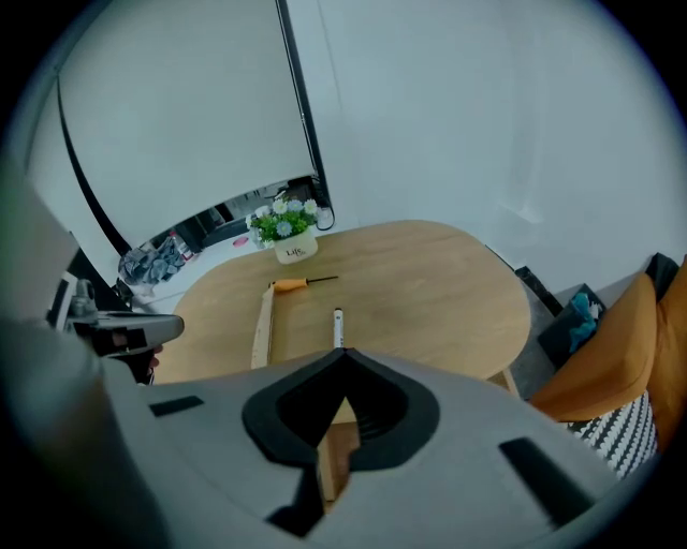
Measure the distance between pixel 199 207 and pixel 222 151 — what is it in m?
0.339

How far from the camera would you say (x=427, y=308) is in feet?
0.906

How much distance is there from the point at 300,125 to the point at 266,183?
283 millimetres

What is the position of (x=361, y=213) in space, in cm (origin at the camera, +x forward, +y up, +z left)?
(65.4, 23.2, -7.5)

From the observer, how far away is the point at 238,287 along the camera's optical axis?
41.7 centimetres

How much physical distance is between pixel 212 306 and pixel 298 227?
13.04 inches

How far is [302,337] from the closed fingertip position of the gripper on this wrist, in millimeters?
197

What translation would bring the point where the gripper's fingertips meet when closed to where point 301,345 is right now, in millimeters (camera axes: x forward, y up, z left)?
(158, -81, 67)

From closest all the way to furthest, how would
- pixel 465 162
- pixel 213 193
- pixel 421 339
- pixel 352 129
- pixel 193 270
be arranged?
pixel 421 339 < pixel 352 129 < pixel 465 162 < pixel 213 193 < pixel 193 270

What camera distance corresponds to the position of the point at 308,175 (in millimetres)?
630

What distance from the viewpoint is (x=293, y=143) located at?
54.0cm

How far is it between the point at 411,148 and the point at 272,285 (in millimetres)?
658

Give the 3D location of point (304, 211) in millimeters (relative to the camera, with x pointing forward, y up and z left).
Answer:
(378, 141, 95)

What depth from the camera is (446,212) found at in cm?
68.9

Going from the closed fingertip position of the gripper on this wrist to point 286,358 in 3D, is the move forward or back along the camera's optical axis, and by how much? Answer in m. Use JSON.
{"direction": "forward", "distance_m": 0.144}

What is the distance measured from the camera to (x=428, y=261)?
367 millimetres

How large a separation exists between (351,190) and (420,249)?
0.354m

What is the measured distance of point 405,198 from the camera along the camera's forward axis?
0.628 meters

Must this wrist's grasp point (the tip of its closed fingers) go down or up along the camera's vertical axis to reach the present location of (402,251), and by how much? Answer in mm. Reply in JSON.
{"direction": "up", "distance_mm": 100}

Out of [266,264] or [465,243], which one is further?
[266,264]

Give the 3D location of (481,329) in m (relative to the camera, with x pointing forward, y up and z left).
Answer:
(0.221, -0.104, -0.238)

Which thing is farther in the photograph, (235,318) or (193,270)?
(193,270)

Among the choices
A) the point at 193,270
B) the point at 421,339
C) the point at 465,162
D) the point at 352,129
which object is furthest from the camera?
the point at 193,270

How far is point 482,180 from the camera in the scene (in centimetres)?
58.3

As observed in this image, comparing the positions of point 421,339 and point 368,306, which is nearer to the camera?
point 421,339

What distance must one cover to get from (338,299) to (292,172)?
0.592m

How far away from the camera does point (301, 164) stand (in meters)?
0.596
